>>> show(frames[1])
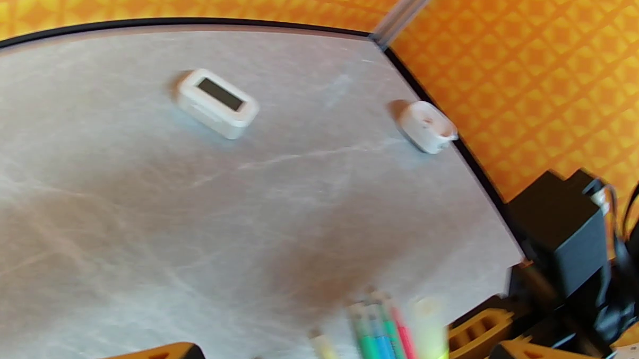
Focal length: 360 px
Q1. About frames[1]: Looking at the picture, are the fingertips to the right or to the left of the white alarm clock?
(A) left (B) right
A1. B

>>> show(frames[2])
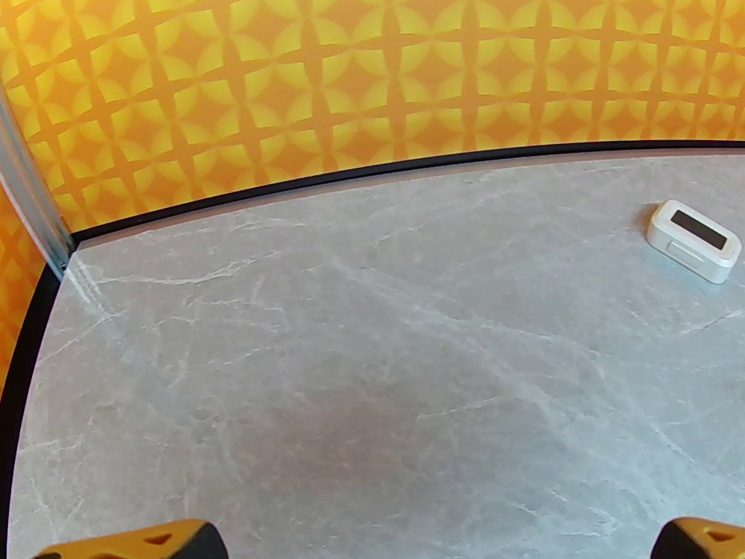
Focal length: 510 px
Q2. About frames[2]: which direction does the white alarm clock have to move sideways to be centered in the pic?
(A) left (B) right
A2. A

